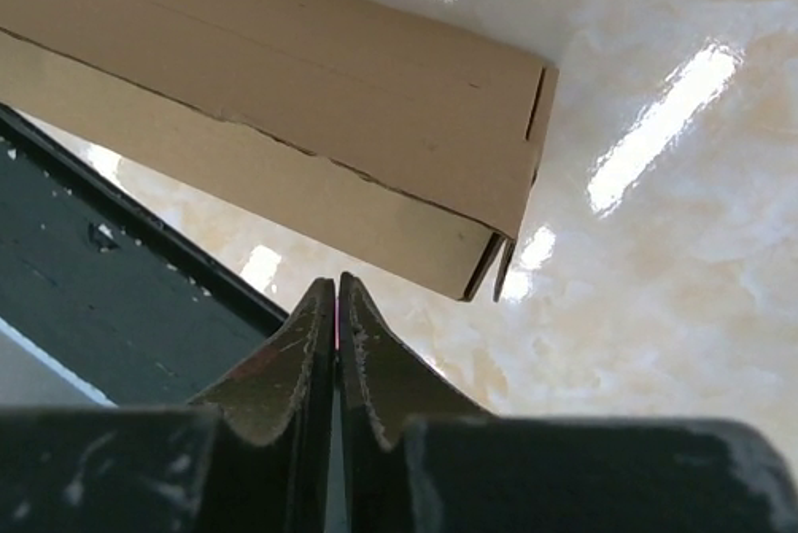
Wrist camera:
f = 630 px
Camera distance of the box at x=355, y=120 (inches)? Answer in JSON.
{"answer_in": 6.0}
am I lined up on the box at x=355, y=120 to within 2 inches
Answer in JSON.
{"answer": true}
